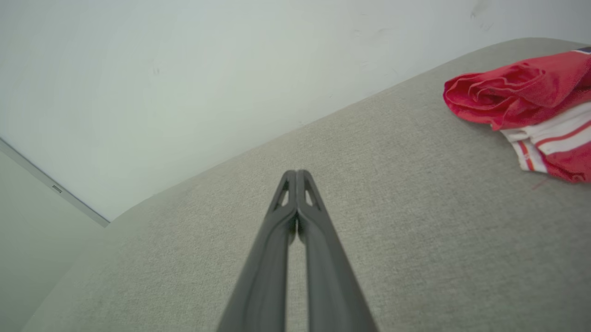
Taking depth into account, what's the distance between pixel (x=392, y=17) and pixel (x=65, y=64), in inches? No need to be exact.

34 in

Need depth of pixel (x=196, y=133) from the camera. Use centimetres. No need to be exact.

69 cm

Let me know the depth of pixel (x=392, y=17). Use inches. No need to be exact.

19 in

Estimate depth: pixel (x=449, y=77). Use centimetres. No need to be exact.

34 cm

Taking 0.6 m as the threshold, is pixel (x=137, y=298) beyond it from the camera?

no

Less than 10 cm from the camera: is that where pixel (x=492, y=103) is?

no

